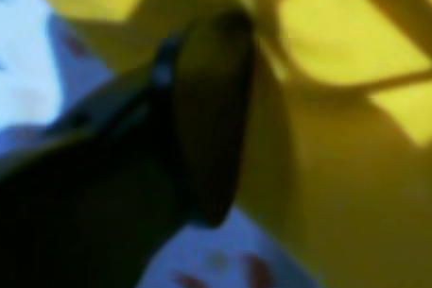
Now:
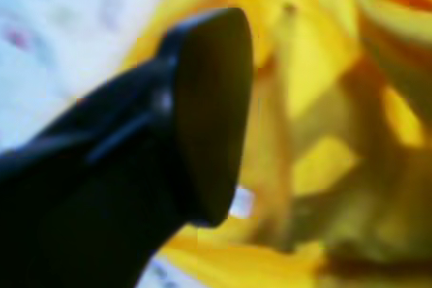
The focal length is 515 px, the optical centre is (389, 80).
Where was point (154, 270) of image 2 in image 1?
out of view
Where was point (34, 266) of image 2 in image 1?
on the gripper
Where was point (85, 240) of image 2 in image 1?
on the gripper
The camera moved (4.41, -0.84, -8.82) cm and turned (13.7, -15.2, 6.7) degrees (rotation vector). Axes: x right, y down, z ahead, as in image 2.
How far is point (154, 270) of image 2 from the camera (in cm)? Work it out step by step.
Match in image 1: out of view, so can't triangulate
Estimated depth ~ 24.0 cm
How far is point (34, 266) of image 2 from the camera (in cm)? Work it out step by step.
Match in image 1: it moves with the camera, so can't triangulate
Estimated depth ~ 6.1 cm
